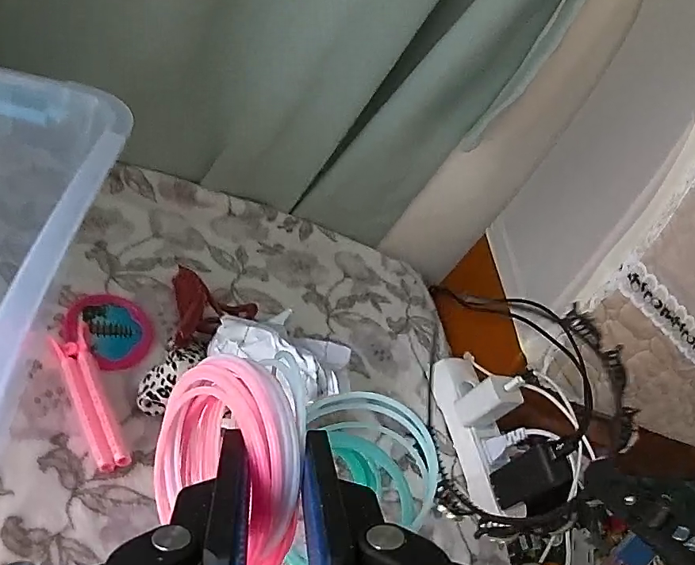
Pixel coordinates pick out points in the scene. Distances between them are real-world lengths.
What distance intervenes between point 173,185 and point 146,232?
0.300 feet

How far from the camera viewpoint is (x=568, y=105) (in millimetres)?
471

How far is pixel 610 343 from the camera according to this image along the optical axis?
0.44 m

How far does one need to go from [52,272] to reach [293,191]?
37.8cm

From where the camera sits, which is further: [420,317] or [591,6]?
[420,317]

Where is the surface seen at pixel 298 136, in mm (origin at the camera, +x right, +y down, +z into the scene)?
(-45, -144, 466)

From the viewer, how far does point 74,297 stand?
0.34 meters

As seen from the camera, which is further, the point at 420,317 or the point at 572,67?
the point at 420,317

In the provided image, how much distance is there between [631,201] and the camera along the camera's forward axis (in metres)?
0.39

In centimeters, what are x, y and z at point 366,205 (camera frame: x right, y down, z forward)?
(2.4, -8.9, 56.6)

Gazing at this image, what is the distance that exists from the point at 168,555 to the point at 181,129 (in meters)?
0.45

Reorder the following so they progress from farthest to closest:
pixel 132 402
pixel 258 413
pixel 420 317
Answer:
pixel 420 317 → pixel 132 402 → pixel 258 413

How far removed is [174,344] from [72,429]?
3.65 inches

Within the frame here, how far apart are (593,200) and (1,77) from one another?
50.3 cm

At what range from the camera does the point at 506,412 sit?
43.3 centimetres

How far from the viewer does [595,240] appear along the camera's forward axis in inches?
16.48

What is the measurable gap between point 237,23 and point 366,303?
0.31 metres

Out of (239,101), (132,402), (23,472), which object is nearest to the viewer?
(23,472)

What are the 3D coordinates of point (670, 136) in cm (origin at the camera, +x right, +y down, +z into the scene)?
(29.5, -13.3, 35.7)

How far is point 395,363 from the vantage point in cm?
48.8

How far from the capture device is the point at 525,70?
0.41 m

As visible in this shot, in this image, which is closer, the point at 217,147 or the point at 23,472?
the point at 23,472

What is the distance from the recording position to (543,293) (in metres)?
0.46
